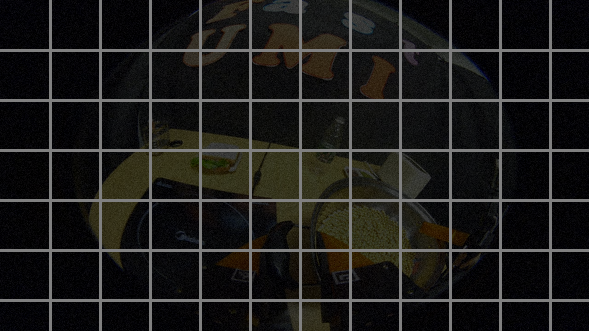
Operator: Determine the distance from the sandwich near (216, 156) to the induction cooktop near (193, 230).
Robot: 25.0 centimeters
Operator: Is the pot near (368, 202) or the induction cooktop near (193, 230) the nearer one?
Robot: the induction cooktop
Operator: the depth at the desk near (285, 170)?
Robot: 48.1 centimeters
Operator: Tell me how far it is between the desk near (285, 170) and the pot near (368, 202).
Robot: 29.0 centimeters
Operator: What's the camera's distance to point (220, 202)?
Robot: 23.5 centimeters
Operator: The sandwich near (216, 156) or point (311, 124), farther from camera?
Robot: point (311, 124)
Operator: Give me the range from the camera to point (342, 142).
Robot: 73.9 centimeters
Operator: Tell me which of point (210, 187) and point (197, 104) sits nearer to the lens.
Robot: point (210, 187)
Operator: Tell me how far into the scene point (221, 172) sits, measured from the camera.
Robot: 37.5 centimeters
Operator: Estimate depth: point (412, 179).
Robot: 40.8 centimeters
